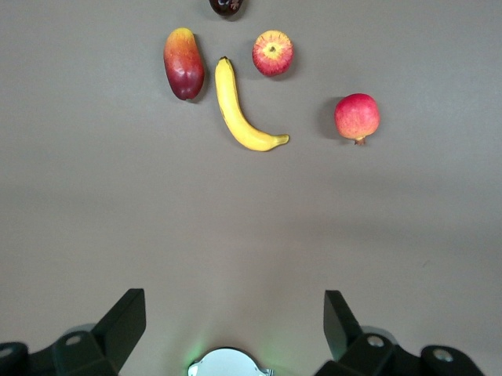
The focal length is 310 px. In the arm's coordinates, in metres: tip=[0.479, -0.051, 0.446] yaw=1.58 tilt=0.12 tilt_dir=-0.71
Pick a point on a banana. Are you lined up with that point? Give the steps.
Banana: at (234, 114)
Where the gripper would land: (266, 181)
Error right in the image ≈ -0.056 m
Error up in the image ≈ 0.129 m
Image right, in the arm's axes = (cos(yaw), sin(yaw)) = (cos(1.58), sin(1.58)) = (-0.009, 1.000)
Image up, in the arm's axes = (-sin(yaw), cos(yaw)) = (-1.000, -0.009)
Move = error right * image right + error up * image up = -0.056 * (-0.009, 1.000) + 0.129 * (-1.000, -0.009) = (-0.128, -0.057) m
New position = tip + move = (0.479, -0.051) + (-0.128, -0.057) = (0.351, -0.108) m
Distance to move = sqrt((-0.128)^2 + (-0.057)^2) = 0.140 m
Lined up (within 0.02 m)? 0.140 >= 0.02, so no
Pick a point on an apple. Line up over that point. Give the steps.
Apple: at (272, 53)
Where the gripper would land: (266, 181)
Error right in the image ≈ 0.015 m
Error up in the image ≈ 0.224 m
Image right, in the arm's axes = (cos(yaw), sin(yaw)) = (cos(1.58), sin(1.58)) = (-0.009, 1.000)
Image up, in the arm's axes = (-sin(yaw), cos(yaw)) = (-1.000, -0.009)
Move = error right * image right + error up * image up = 0.015 * (-0.009, 1.000) + 0.224 * (-1.000, -0.009) = (-0.224, 0.013) m
New position = tip + move = (0.479, -0.051) + (-0.224, 0.013) = (0.255, -0.038) m
Distance to move = sqrt((-0.224)^2 + 0.013^2) = 0.224 m
Lined up before moving (within 0.02 m)? 0.224 >= 0.02, so no
